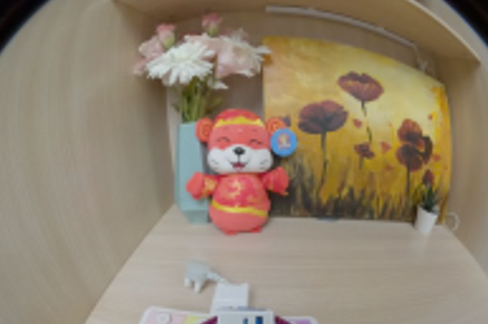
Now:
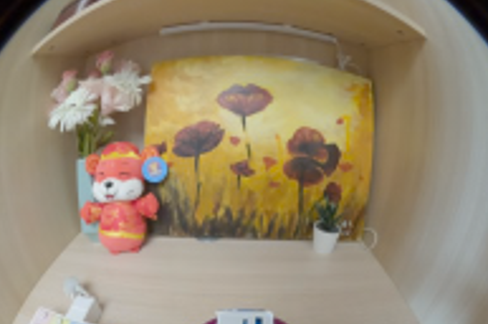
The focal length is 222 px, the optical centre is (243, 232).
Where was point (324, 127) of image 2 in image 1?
[421, 121]
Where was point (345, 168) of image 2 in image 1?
[436, 158]
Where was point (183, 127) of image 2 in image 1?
[307, 104]
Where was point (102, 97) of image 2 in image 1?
[219, 56]
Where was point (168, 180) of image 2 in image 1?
[294, 156]
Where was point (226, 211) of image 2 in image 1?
[349, 191]
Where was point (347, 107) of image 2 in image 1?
[433, 105]
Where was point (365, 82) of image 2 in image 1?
[440, 85]
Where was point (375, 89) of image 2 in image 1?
[448, 93]
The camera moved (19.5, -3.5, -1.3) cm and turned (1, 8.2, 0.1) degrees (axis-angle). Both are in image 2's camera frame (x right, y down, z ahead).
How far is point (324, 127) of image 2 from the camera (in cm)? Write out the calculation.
Same point in image 1: (421, 121)
Lens distortion: too large to triangulate
Estimated depth ≈ 40.4 cm
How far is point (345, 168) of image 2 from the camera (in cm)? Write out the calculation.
Same point in image 1: (436, 158)
Lens distortion: too large to triangulate
Estimated depth ≈ 43.3 cm
